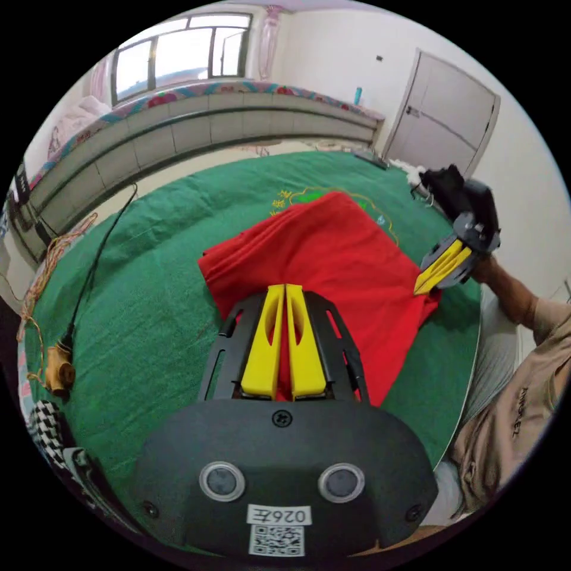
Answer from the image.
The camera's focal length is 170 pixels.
Compute the norm of the vector from point (251, 362) to point (252, 427).
(A) 2.1cm
(B) 3.1cm
Answer: (B) 3.1cm
Compute the norm of the vector from point (345, 163) to point (212, 223).
(A) 50.4cm
(B) 11.1cm
(C) 23.6cm
(D) 107.3cm
Answer: (A) 50.4cm
Compute the norm of the vector from point (187, 387) to point (204, 324).
(A) 6.8cm
(B) 4.2cm
(C) 10.9cm
(D) 2.6cm
Answer: (A) 6.8cm
I want the one farther from the camera, point (187, 387) or point (252, 427).
(A) point (187, 387)
(B) point (252, 427)
Answer: (A) point (187, 387)
Now determine: point (345, 163) or point (204, 324), which is farther from the camera?
(A) point (204, 324)
(B) point (345, 163)
Answer: (B) point (345, 163)
What distance separates point (399, 237) from the camera?
(A) 29.6cm
(B) 14.5cm
Answer: (A) 29.6cm
